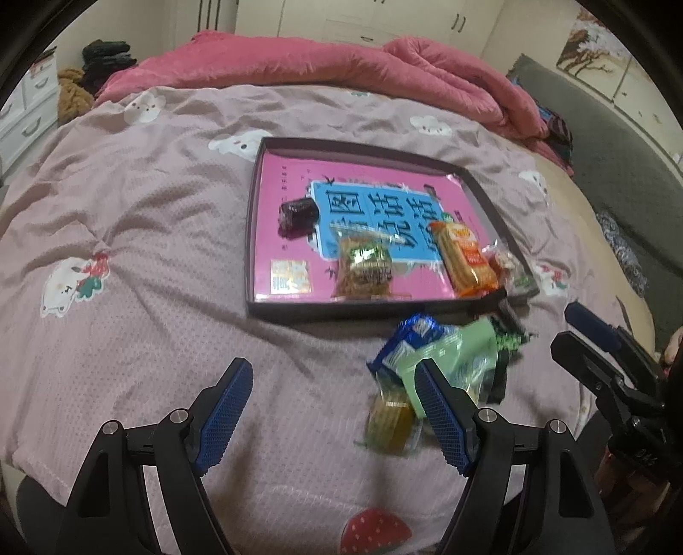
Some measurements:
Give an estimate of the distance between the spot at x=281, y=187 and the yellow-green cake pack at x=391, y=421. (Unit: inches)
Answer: 9.7 inches
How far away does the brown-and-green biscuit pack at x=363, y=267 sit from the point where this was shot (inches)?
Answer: 7.9 inches
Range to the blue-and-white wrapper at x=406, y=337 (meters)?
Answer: 0.185 meters
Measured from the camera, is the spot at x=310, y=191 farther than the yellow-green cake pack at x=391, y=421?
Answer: yep
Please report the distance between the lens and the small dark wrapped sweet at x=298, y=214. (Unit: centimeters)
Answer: 22.3 centimeters
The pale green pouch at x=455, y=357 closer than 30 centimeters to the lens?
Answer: yep
